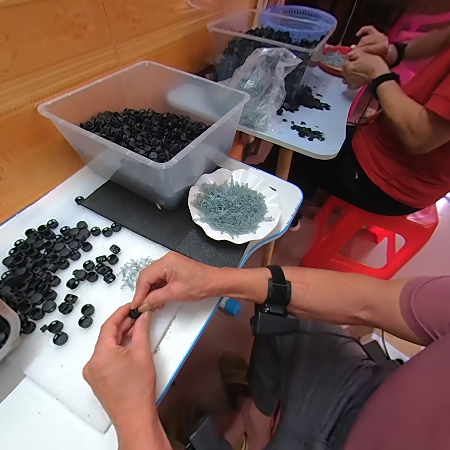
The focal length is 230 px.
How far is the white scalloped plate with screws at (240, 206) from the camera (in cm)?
48.3
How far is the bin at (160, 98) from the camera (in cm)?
53.1
